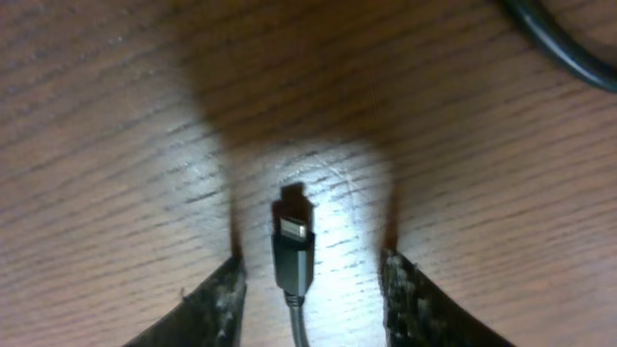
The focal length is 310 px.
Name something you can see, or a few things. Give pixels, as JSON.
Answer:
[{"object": "dark cord", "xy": [559, 48]}]

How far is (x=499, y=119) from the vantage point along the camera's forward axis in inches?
2.76

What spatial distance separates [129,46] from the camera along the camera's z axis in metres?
0.06

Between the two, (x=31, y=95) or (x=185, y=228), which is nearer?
(x=31, y=95)

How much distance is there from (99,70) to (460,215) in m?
0.09

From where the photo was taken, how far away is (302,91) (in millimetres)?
66

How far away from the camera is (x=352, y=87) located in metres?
0.07

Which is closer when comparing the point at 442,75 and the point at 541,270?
the point at 442,75

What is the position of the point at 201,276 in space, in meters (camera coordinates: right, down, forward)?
(-0.033, 0.033, 0.099)

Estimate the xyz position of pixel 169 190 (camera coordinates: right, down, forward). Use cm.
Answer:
(-3.5, 0.5, 8.0)

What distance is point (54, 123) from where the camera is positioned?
7.0 cm

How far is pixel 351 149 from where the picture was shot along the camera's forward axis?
74 millimetres

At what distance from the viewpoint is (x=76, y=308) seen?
10.8 cm

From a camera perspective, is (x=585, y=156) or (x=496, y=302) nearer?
(x=585, y=156)

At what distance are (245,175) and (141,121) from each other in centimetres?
2.6

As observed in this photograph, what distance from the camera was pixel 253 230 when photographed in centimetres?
8.8

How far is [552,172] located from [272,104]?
7.2cm

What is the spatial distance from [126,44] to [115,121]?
1.8cm
